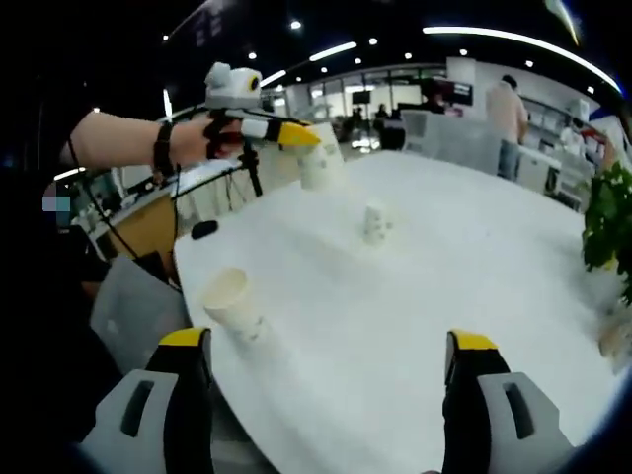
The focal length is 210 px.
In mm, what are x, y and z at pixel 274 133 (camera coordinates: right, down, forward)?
(-63, -126, 220)

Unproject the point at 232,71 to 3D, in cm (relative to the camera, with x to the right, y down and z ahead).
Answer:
(-12.7, -22.7, 19.1)

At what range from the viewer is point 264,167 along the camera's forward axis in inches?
171.10

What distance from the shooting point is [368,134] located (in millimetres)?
4682

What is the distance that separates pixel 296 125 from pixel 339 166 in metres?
0.078

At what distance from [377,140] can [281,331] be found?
197.40 inches

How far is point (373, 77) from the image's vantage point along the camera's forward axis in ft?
12.969

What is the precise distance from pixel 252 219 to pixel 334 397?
0.527 m

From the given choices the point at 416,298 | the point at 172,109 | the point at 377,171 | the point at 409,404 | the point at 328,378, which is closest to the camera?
the point at 409,404

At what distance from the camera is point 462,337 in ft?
0.275

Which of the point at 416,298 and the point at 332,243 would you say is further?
the point at 332,243

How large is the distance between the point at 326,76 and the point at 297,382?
581.5 cm

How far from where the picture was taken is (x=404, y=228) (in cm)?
46.4

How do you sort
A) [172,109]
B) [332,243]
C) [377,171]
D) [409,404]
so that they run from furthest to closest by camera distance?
[172,109] → [377,171] → [332,243] → [409,404]

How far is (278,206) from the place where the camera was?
2.122ft

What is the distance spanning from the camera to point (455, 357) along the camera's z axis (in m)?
0.071

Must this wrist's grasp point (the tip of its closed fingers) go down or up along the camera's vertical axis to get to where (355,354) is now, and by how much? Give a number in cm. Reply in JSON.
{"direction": "down", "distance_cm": 9.3}

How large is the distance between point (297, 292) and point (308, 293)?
19 millimetres

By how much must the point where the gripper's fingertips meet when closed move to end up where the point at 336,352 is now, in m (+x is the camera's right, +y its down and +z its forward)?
(0.001, 0.092, 0.121)

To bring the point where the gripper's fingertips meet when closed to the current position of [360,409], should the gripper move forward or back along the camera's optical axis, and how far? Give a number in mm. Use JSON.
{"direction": "forward", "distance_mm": 51}

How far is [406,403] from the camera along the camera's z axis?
174 millimetres

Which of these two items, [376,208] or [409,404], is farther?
[376,208]

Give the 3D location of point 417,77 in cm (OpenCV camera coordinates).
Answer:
(223.0, -403.0, 364.7)

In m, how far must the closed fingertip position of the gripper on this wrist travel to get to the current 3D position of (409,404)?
0.164

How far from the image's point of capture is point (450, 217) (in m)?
0.483

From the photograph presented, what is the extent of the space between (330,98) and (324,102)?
0.620 feet

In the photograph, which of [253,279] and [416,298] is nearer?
[416,298]
